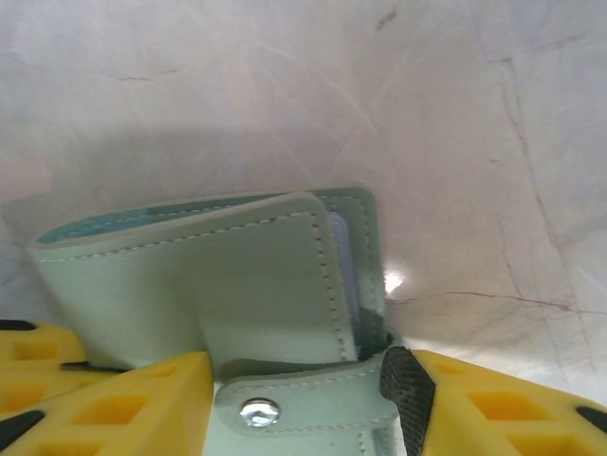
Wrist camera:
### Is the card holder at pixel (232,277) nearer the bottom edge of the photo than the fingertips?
No.

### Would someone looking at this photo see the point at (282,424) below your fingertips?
Yes.

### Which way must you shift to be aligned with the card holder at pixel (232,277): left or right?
In the photo, the card holder at pixel (232,277) is found to the left of the gripper.

